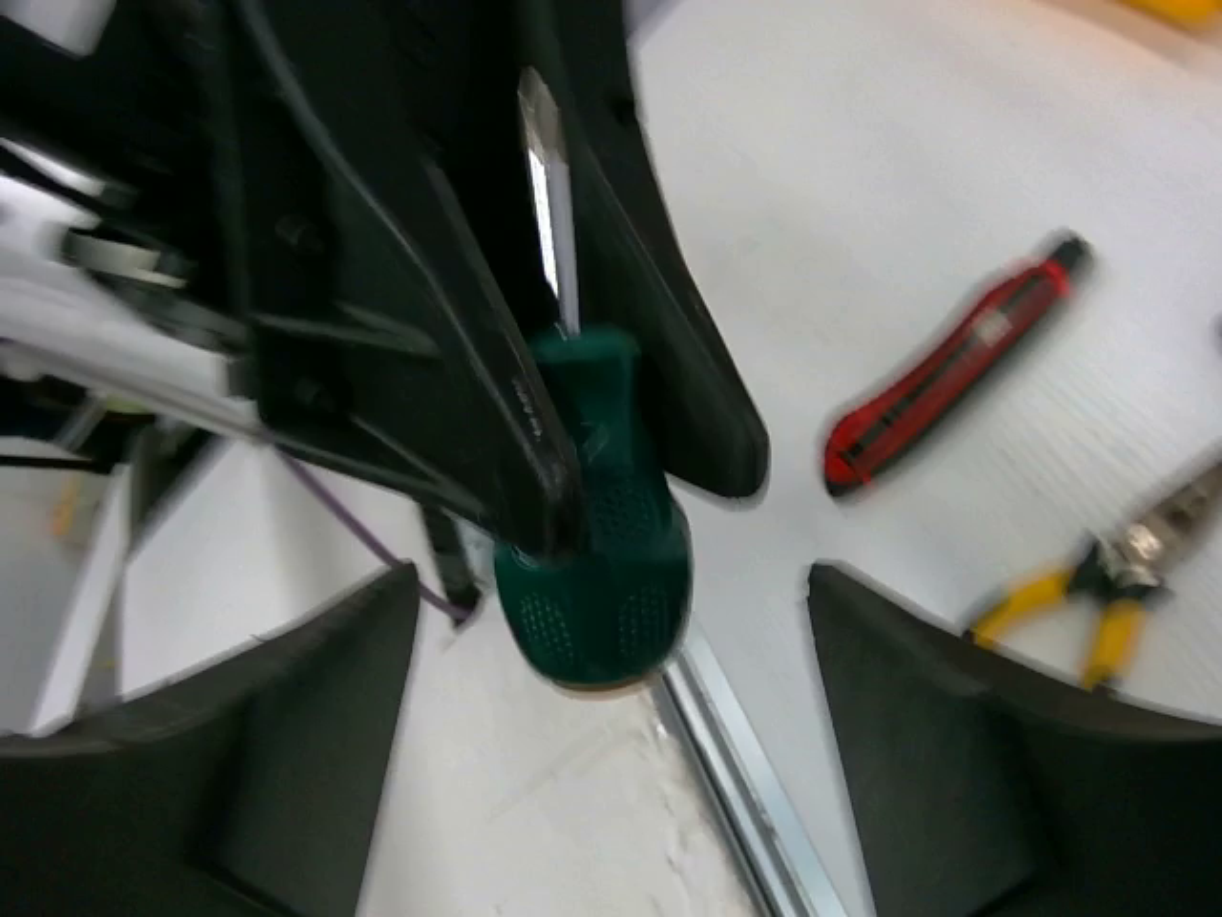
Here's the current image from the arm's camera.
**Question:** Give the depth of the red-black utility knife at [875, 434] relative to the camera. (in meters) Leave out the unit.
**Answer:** 0.360

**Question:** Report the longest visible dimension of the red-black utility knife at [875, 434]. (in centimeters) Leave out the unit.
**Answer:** 15.5

